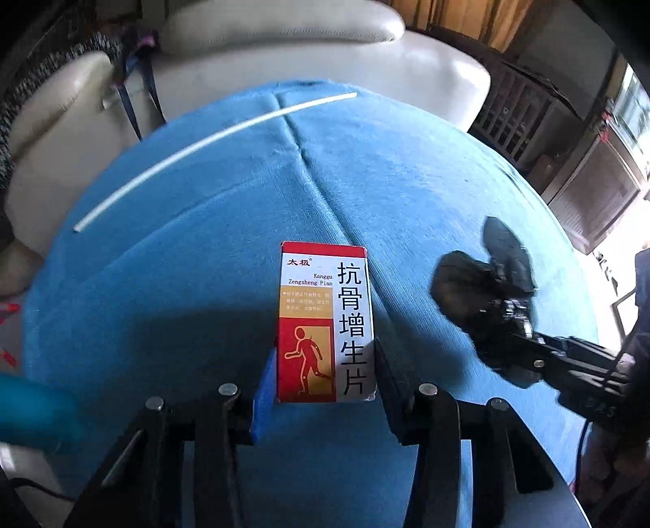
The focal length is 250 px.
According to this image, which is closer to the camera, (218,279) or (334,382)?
(334,382)

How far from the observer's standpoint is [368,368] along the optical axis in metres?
0.11

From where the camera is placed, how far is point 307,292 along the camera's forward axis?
12.1 centimetres

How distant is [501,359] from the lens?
0.12 m

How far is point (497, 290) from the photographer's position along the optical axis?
5.57 inches

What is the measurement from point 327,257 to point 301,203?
13.5cm

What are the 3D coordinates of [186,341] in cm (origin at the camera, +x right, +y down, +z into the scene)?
(-10.8, 4.9, 16.9)

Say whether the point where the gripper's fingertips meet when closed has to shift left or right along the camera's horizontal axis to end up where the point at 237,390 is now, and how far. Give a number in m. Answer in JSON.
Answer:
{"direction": "left", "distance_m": 0.029}

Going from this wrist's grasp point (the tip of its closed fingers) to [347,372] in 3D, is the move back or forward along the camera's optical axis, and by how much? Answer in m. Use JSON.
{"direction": "back", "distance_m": 0.024}

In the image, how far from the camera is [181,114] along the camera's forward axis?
385mm

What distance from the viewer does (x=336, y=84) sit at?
429 mm

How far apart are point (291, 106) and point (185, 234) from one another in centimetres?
31.2

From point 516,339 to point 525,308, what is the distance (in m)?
0.04

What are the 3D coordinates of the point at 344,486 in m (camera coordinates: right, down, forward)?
(0.014, 0.146, 0.129)

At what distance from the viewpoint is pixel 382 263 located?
218 mm

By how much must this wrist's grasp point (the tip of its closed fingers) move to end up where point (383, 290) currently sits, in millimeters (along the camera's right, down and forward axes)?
(50, -25, 75)

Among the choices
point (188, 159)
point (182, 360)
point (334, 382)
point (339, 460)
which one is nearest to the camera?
point (334, 382)

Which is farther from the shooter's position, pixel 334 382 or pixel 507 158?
pixel 507 158

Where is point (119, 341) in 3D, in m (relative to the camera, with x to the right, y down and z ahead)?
(-0.180, 0.055, 0.158)

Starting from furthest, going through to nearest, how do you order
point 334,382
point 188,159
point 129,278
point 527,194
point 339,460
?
1. point 527,194
2. point 188,159
3. point 129,278
4. point 339,460
5. point 334,382

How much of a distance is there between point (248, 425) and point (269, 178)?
25.6cm

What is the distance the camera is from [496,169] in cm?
34.7

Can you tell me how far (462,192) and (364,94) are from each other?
33.4 centimetres

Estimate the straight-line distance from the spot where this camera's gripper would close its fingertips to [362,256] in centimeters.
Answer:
5.1

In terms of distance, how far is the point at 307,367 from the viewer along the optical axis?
0.11 m

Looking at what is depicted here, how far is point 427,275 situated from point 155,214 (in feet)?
0.96

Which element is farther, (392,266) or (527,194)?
(527,194)
